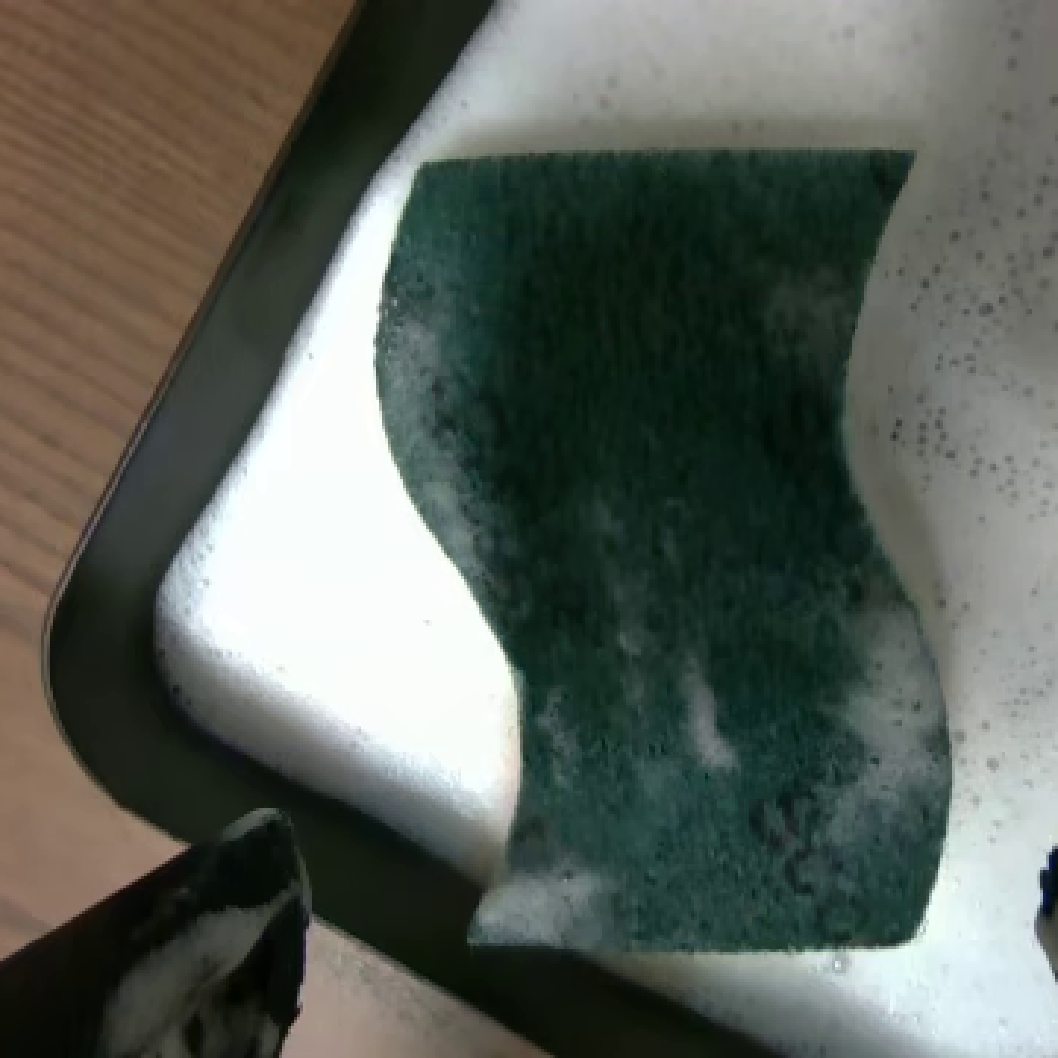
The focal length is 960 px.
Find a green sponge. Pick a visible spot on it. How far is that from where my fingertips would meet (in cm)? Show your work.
Where the fingertips would meet: pixel (662, 869), depth ≈ 9.5 cm
Green sponge: pixel (624, 289), depth ≈ 14.0 cm
Ahead = object depth - fingertip depth = 14.0 - 9.5 = 4.5 cm
Right of the fingertips ≈ -0.6 cm
Down from the fingertips ≈ -6.9 cm
Total distance = √(ahead² + right² + down²) = √(4.5² + (-0.6)² + (-6.9)²) = 8.3 cm
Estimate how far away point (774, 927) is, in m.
0.159
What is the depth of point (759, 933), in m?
0.159
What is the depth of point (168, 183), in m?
0.162
